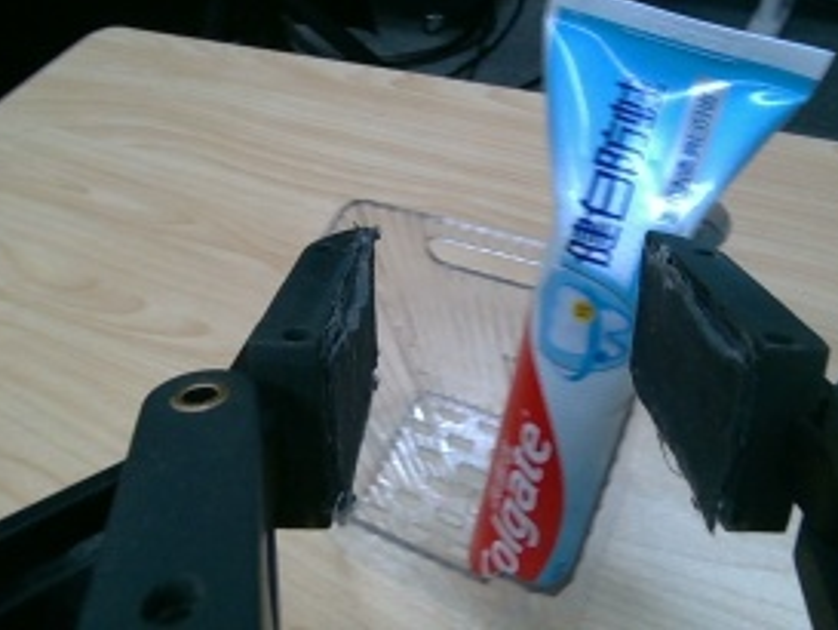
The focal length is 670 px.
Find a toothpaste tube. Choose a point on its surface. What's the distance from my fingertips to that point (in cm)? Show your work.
Where the fingertips would meet: at (505, 312), depth ≈ 11.2 cm
Toothpaste tube: at (676, 90), depth ≈ 14.4 cm
Ahead = object depth - fingertip depth = 14.4 - 11.2 = 3.2 cm
Right of the fingertips ≈ 4.0 cm
Down from the fingertips ≈ -4.5 cm
Total distance = sqrt(ahead^2 + right^2 + down^2) = sqrt(3.2^2 + 4.0^2 + (-4.5)^2) = 6.8 cm
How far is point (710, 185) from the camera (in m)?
0.144
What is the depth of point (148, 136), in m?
0.480
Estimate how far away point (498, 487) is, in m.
0.193
